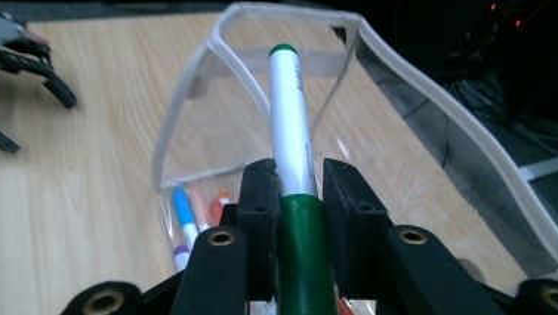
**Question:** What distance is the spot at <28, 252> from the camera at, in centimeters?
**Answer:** Approximately 29.3 cm

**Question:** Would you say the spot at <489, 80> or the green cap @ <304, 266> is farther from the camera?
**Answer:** The spot at <489, 80>

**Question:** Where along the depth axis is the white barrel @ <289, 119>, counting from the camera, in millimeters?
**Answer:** Approximately 124 mm

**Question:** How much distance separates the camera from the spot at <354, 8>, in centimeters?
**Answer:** Approximately 151.4 cm

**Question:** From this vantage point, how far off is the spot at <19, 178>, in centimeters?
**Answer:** Approximately 33.0 cm

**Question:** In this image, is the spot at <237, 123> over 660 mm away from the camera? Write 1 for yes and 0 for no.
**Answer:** 0

